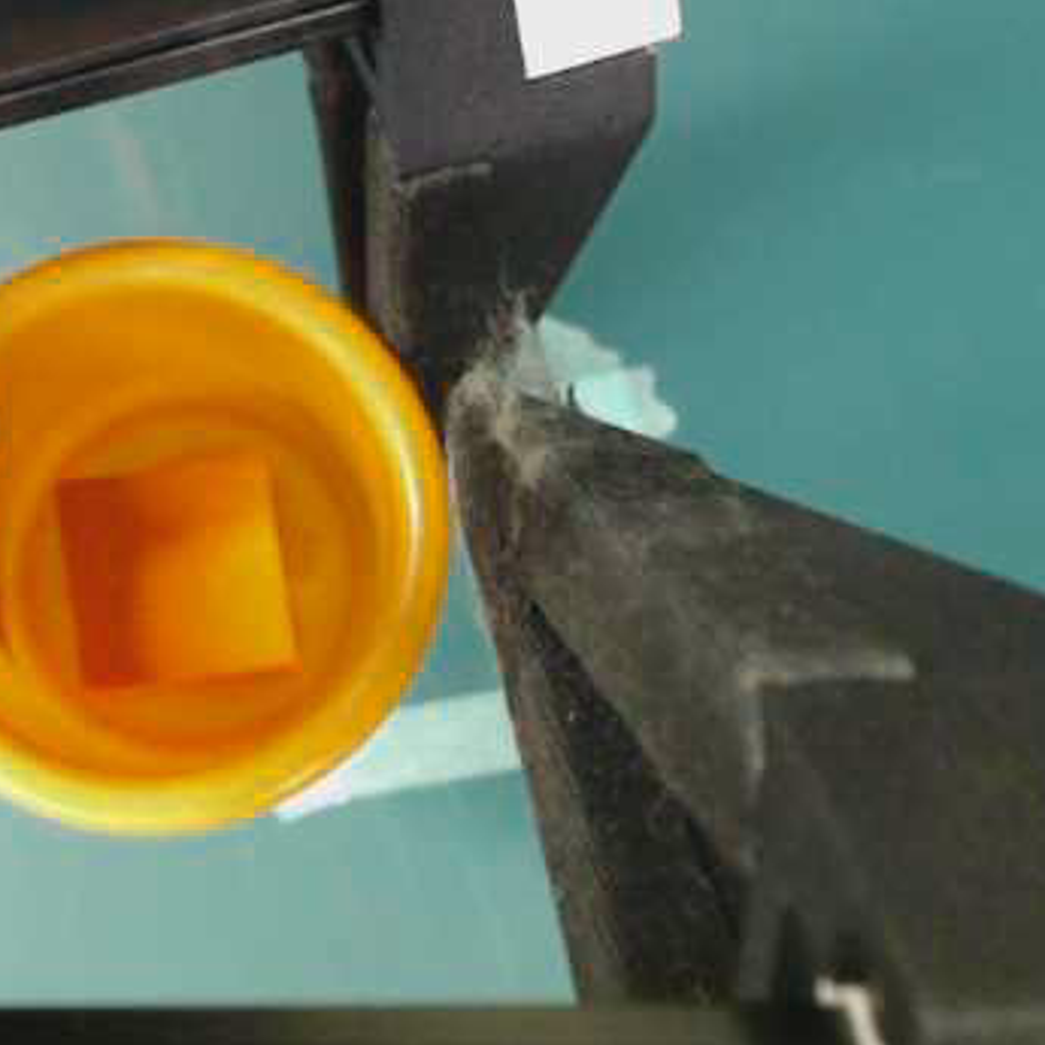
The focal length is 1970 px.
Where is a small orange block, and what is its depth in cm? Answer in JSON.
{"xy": [177, 583], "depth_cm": 20.1}
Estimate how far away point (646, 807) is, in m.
0.12
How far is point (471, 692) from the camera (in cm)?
30.1
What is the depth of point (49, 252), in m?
0.33
